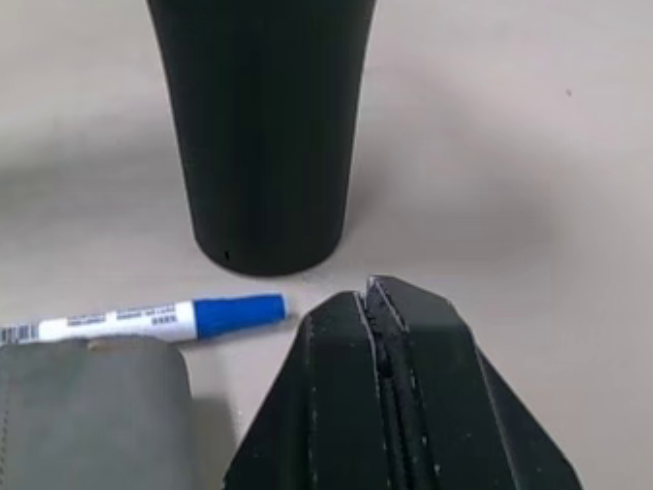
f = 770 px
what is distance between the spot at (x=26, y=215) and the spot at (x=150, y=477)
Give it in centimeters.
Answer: 17.8 cm
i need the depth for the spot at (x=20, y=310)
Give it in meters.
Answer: The depth is 0.282 m.
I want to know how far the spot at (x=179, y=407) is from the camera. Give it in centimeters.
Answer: Estimated at 21.3 cm.
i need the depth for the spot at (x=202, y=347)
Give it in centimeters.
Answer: That's 26.5 cm.
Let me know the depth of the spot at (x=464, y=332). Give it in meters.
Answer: The spot at (x=464, y=332) sits about 0.077 m away.
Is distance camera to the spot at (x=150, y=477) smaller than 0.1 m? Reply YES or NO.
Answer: NO
